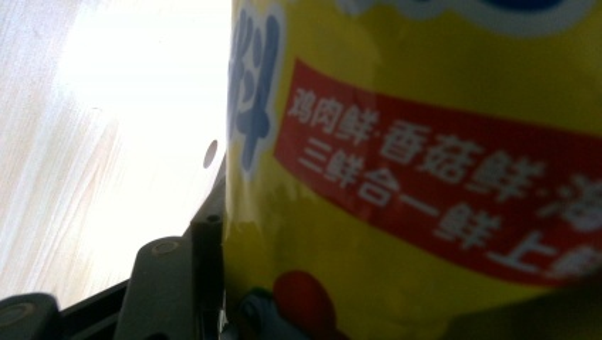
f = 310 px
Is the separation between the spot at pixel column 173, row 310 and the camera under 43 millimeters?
No
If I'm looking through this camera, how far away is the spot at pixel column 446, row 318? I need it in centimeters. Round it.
Looks like 5 centimeters.
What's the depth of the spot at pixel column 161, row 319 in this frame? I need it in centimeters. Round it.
Approximately 6 centimeters.
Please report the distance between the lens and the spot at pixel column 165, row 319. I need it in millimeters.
Its depth is about 58 millimeters.
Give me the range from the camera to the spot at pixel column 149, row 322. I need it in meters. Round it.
Maybe 0.06 meters.
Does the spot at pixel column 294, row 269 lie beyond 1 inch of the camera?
Yes
